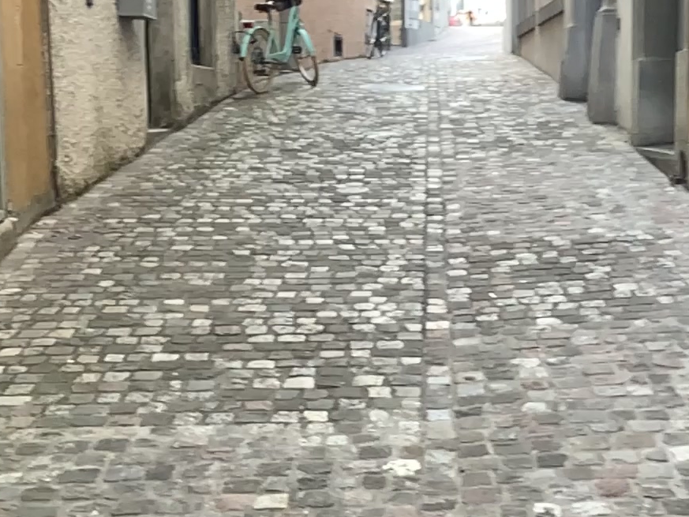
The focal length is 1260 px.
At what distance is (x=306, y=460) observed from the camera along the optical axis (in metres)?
3.50

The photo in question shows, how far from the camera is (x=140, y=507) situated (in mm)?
3258

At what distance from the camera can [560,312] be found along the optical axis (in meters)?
4.73

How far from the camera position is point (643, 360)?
13.6 feet

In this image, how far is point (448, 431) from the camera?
3658 millimetres

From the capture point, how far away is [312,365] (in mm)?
4260
